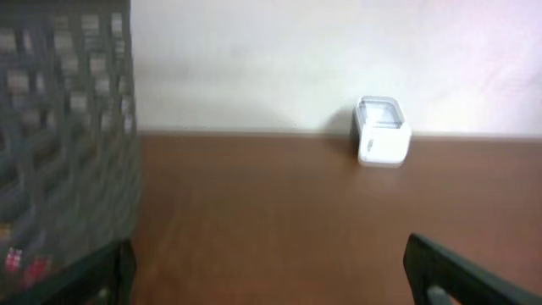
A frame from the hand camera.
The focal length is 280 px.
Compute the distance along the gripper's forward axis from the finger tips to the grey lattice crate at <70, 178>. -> Looks like 101 mm.
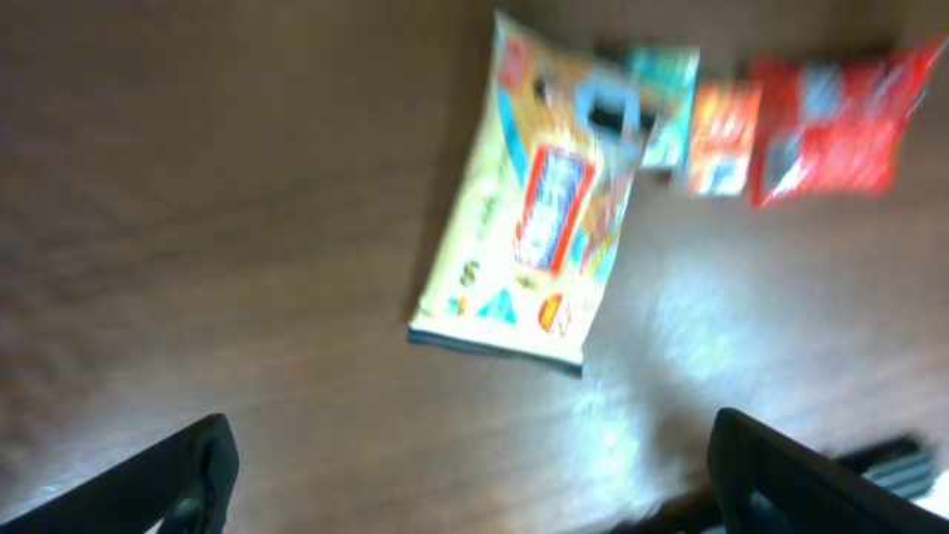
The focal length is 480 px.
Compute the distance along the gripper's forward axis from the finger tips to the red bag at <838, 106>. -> Looks like 303 mm.
